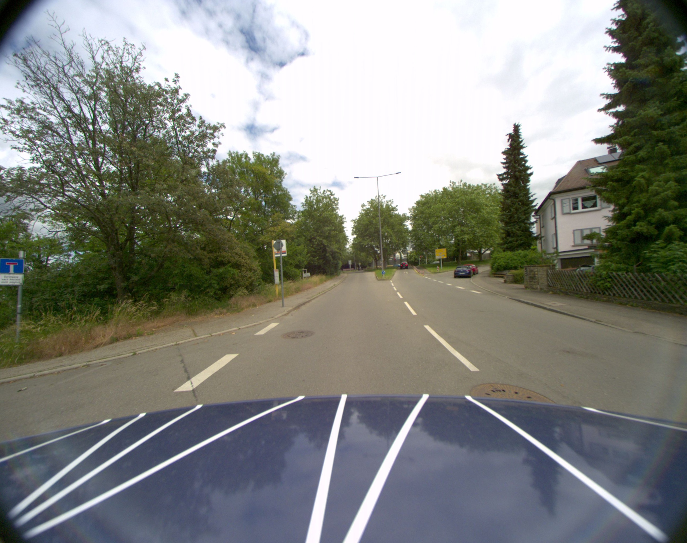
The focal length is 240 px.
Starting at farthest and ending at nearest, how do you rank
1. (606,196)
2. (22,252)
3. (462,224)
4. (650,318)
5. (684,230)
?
(462,224)
(22,252)
(606,196)
(684,230)
(650,318)

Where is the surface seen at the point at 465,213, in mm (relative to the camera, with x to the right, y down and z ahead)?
(25384, -12723, 50724)

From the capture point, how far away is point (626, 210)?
832 cm

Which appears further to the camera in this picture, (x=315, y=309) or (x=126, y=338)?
(x=315, y=309)

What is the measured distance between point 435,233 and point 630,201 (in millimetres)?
56071

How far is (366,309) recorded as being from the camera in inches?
391

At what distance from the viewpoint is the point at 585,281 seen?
370 inches

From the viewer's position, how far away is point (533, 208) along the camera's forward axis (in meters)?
25.5

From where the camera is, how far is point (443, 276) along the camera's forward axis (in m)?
31.4

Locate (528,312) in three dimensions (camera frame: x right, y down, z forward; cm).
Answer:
(640, 135, 843)

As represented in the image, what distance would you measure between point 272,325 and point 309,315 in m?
1.85

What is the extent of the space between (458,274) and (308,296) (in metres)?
19.3

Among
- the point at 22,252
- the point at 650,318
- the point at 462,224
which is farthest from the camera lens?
the point at 462,224

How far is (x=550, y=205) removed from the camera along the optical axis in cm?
2362

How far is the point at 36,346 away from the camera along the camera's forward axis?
20.5ft

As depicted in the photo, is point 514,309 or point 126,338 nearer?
point 126,338

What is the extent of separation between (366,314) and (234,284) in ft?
21.2

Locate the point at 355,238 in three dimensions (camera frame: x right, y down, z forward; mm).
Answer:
(2932, -10274, 69564)

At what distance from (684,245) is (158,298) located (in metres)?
17.8

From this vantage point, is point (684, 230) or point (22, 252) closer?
point (684, 230)

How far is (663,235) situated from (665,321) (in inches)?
118

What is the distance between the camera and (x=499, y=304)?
33.5 ft

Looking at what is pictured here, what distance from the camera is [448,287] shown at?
18327 mm
